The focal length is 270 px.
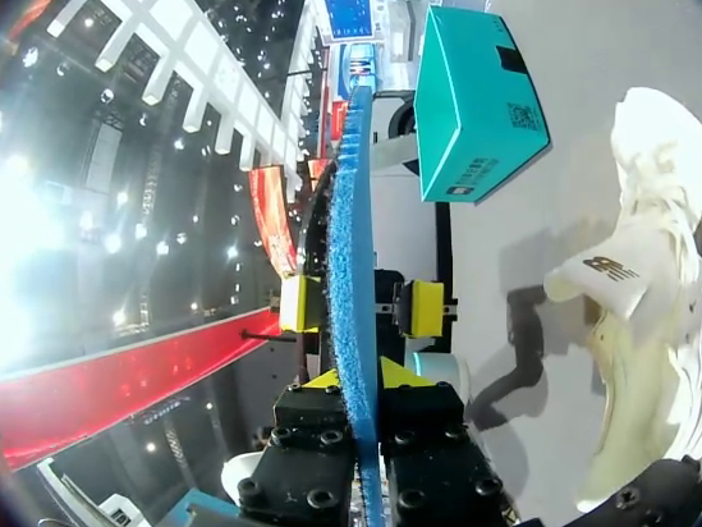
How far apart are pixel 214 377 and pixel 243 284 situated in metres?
2.313

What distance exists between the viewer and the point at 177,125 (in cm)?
404.9

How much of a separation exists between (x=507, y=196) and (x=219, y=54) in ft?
23.029

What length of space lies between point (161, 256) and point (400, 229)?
14.013ft

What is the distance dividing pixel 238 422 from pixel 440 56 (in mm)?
7516

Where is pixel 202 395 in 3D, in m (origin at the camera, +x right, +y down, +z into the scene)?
(-3.266, 2.854, 4.754)

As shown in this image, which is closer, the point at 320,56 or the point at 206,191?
the point at 206,191

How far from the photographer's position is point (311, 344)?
8.890ft

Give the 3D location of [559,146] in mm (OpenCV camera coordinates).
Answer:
(270, -155, 253)

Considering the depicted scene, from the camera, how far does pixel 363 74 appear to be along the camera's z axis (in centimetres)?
560.2

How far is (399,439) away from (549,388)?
0.365 m

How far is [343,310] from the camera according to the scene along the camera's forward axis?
0.064 metres

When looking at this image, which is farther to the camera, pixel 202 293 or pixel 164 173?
pixel 202 293

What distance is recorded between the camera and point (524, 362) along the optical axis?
366 mm

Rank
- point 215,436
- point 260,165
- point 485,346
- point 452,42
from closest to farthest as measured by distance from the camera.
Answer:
point 452,42 → point 485,346 → point 215,436 → point 260,165

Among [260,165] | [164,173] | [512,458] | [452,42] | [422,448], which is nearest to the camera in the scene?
[422,448]

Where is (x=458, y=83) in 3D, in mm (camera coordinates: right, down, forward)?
(139, -240, 283)

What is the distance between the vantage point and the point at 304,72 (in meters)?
6.442

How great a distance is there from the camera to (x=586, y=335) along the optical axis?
0.217 meters

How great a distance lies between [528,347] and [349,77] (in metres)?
7.205

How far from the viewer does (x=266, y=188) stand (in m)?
6.054

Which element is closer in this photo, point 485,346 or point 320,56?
point 485,346

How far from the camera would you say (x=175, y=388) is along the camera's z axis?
3912 millimetres
